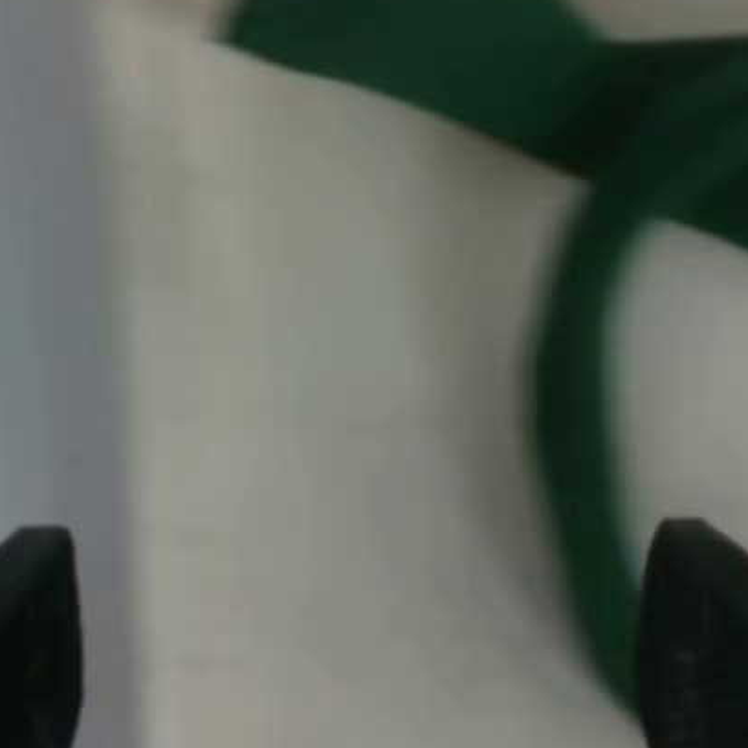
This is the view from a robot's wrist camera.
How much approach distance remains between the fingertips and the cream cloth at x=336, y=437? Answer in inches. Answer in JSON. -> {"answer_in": 4.5}
